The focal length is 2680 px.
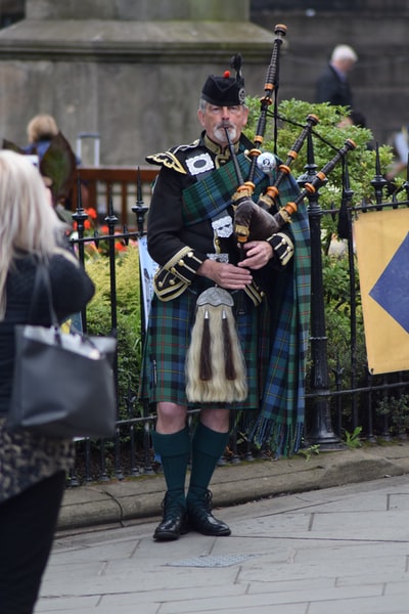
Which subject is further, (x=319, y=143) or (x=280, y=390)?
(x=319, y=143)

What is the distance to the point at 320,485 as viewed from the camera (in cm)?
1278

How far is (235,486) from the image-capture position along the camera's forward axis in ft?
40.8

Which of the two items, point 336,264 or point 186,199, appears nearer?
point 186,199

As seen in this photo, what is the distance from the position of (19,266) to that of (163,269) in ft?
11.9

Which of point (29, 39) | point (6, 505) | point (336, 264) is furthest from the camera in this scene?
point (29, 39)

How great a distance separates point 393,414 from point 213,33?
35.0 feet

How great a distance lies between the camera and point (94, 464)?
13.0 meters

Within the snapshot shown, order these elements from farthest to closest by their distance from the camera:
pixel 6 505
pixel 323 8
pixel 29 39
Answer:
pixel 323 8 → pixel 29 39 → pixel 6 505

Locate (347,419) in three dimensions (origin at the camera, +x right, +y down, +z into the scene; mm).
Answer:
(745, 585, 14001)

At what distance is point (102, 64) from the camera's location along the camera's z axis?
78.9 feet

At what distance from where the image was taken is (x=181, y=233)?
37.0ft

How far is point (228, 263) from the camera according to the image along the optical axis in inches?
437

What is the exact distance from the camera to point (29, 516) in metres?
7.58

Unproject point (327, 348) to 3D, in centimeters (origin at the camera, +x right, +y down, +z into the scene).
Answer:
(63, 21, 1379)

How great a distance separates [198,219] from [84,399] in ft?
12.7

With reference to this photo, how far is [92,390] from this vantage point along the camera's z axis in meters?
7.43

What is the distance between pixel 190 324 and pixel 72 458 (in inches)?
138

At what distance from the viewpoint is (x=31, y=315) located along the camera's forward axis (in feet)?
24.9

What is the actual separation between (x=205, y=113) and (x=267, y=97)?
480mm

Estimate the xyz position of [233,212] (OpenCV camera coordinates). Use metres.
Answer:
(0.12, -0.39, 11.14)

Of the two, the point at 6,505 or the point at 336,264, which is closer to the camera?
the point at 6,505

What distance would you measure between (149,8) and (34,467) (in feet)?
55.5
